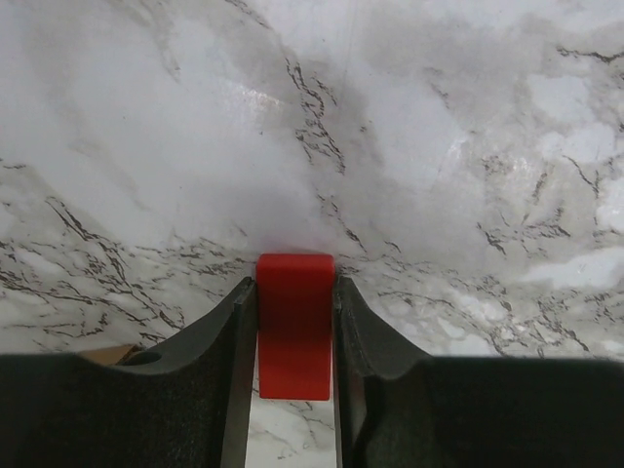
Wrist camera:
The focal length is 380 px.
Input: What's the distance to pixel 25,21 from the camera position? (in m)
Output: around 0.127 m
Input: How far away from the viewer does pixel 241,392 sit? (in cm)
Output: around 8.9 cm
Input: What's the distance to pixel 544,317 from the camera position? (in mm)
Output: around 157 mm
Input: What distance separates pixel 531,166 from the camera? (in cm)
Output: around 13.9 cm
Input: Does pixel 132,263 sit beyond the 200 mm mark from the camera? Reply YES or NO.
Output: NO
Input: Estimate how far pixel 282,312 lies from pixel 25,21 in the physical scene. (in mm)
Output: around 132 mm
